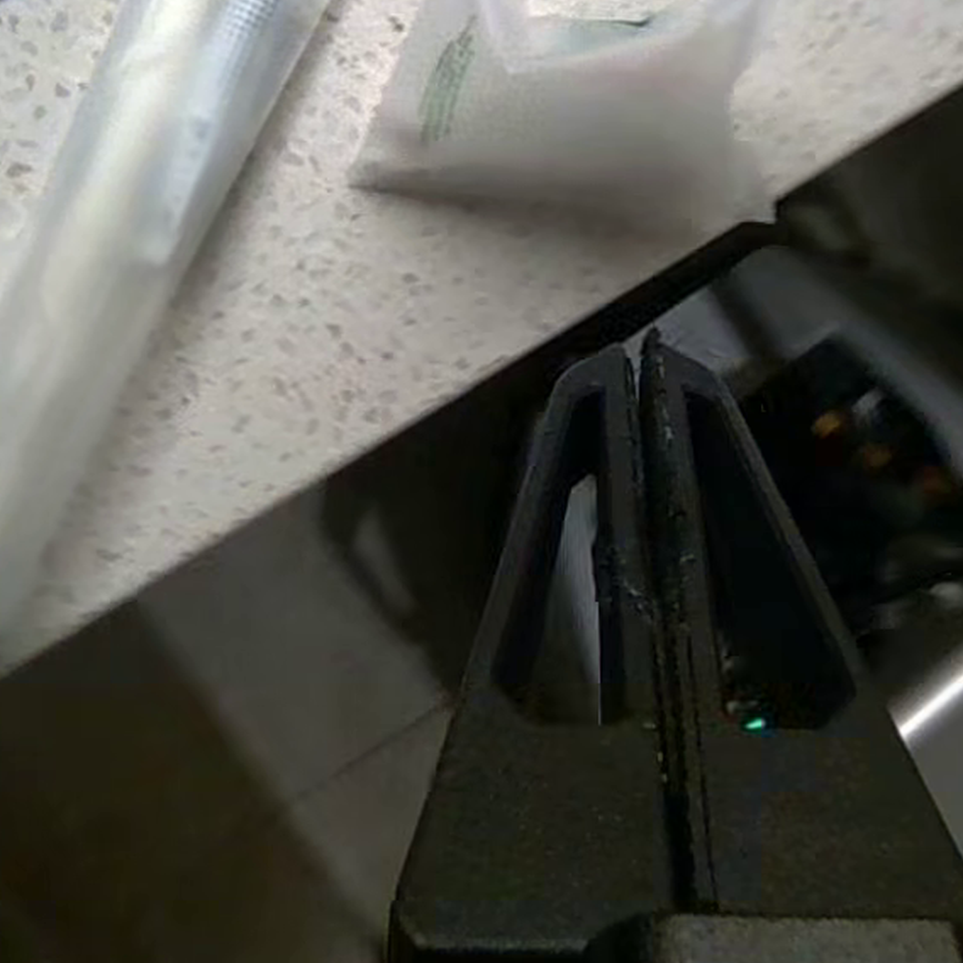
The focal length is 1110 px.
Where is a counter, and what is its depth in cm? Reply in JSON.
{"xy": [411, 273], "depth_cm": 24.8}
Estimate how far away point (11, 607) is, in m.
0.24
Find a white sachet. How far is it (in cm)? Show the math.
Position in the image: (570, 121)
Edges: (406, 48), (733, 96)
Size in the image = √((733 - 406)² + (96 - 48)²) = 331 px
Physical size ≈ 7.5 cm
Depth = focal length × physical size / size in the image = 1110 × 7.5 / 331 = 25.2 cm
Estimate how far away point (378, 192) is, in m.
0.24
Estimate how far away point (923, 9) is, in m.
0.27
